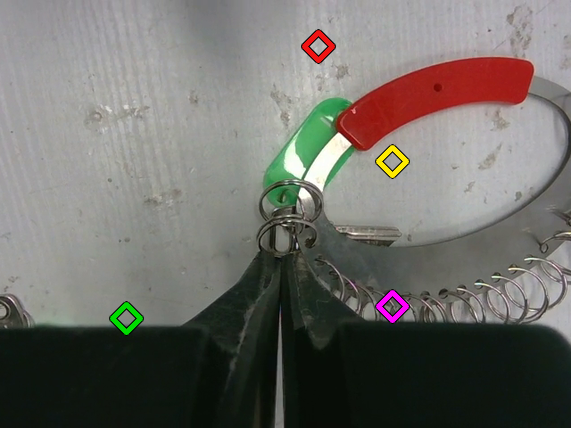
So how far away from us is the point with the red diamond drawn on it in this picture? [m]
0.145
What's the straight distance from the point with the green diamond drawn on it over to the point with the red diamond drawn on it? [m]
0.129
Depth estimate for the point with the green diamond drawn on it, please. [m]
0.153
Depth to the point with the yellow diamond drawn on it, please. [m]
0.154
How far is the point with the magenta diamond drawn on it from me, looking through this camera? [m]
0.160
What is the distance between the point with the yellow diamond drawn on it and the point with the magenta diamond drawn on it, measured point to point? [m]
0.060
